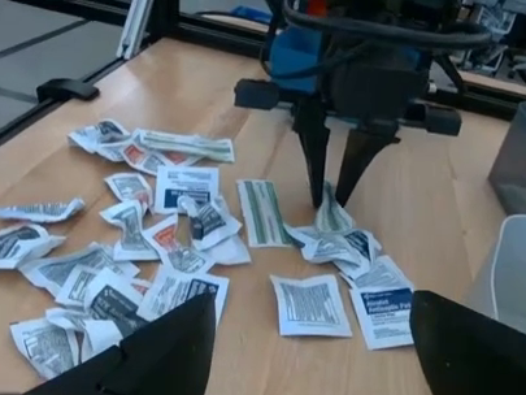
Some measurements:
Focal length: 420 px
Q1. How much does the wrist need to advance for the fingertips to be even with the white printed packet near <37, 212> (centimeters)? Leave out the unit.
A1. 19.4

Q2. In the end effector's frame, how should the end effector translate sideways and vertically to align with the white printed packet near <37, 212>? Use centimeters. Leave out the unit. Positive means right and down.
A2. -18.1, 3.6

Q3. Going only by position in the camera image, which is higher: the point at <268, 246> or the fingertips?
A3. the point at <268, 246>

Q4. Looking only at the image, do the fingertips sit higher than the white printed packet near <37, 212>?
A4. no

